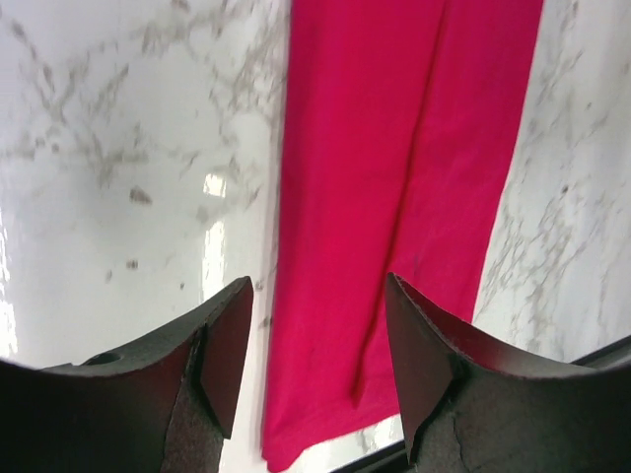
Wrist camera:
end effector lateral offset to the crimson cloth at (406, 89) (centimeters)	right by 5.7
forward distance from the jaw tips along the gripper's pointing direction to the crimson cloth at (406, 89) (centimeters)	15.1
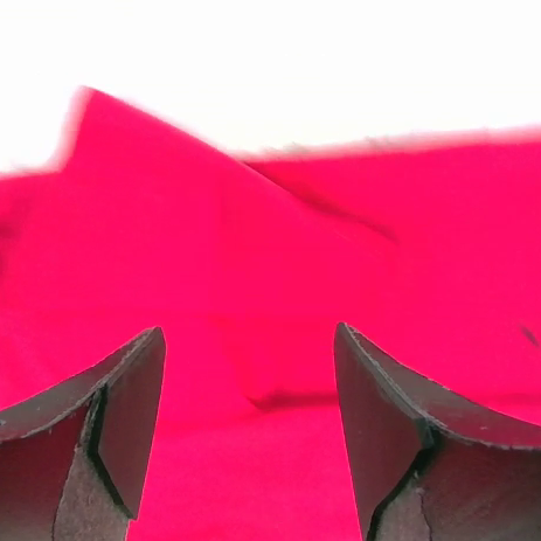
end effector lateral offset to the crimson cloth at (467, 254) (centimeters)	right by 13.1
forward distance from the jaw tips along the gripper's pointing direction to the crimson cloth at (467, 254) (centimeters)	10.6
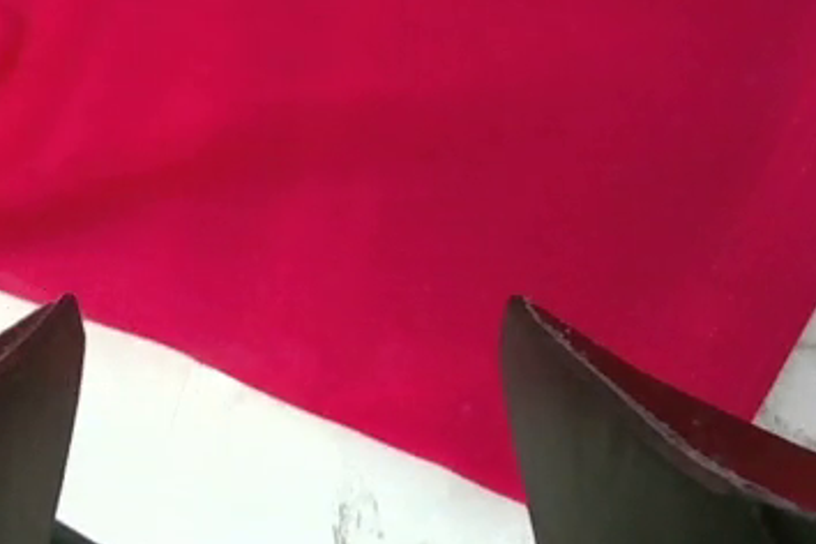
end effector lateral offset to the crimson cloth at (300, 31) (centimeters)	right by 0.3
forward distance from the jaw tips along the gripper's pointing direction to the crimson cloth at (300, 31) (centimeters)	10.8
